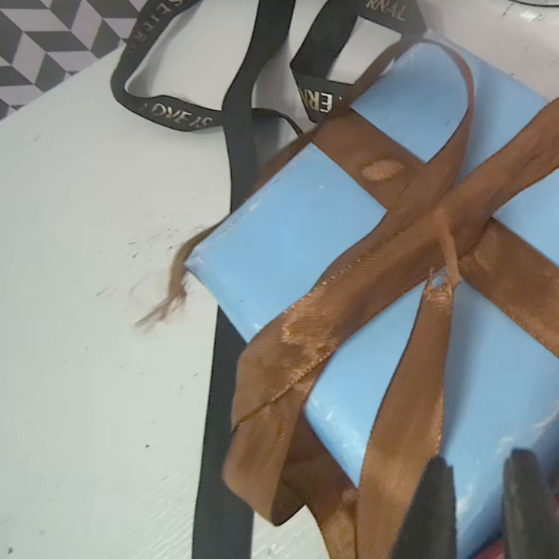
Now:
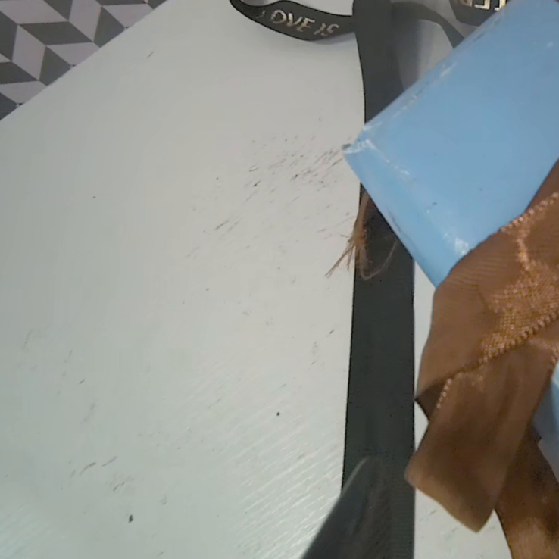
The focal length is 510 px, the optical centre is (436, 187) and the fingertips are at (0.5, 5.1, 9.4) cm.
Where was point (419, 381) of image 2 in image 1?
[233, 418]
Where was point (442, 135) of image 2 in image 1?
[251, 251]
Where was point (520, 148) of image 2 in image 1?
[298, 260]
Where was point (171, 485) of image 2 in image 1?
[48, 517]
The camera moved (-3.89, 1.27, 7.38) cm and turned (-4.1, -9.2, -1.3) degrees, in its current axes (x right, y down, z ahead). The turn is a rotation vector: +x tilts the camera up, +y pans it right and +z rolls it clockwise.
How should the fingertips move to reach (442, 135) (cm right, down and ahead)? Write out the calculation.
In image 1: (251, 251)
Lens distortion: small
Without the rotation = (251, 251) rotated by (4.1, 9.2, 1.3) degrees = (339, 209)
Shift in x = 339 − 442 = -103 px
Pixels from centre = 339 − 436 = -97 px
Depth = (focal length × move right − pixels from centre × move ahead) ÷ shift = (510 × (-3.89) − (-97) × 7.38) ÷ (-103) = (-1983.9 − (-715.86)) ÷ (-103) = -1268.04 ÷ (-103) = 12.3 cm
Right of the camera = (x − centre x) × depth ÷ focal length = (442 − 436) × 12.3 ÷ 510 = 0.1 cm
Down from the camera = (y − centre y) × depth ÷ focal length = (135 − 187) × 12.3 ÷ 510 = -1.3 cm
Offset = (right, down, depth) − fingertips = (0.1, -1.3, 12.3) − (0.5, 5.1, 9.4) = (-0.4, -6.4, 2.9) cm
If I closed now, would that point be between the fingertips? no
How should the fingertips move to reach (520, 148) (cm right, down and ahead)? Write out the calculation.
In image 1: (298, 260)
Lens distortion: small
Without the rotation = (298, 260) rotated by (4.1, 9.2, 1.3) degrees = (382, 219)
Shift in x = 382 − 520 = -138 px
Pixels from centre = 382 − 436 = -54 px
Depth = (focal length × move right − pixels from centre × move ahead) ÷ shift = (510 × (-3.89) − (-54) × 7.38) ÷ (-138) = (-1983.9 − (-398.52)) ÷ (-138) = -1585.38 ÷ (-138) = 11.5 cm
Right of the camera = (x − centre x) × depth ÷ focal length = (520 − 436) × 11.5 ÷ 510 = 1.9 cm
Down from the camera = (y − centre y) × depth ÷ focal length = (148 − 187) × 11.5 ÷ 510 = -0.9 cm
Offset = (right, down, depth) − fingertips = (1.9, -0.9, 11.5) − (0.5, 5.1, 9.4) = (1.4, -6.0, 2.1) cm
If I closed now, would that point be between the fingertips? no
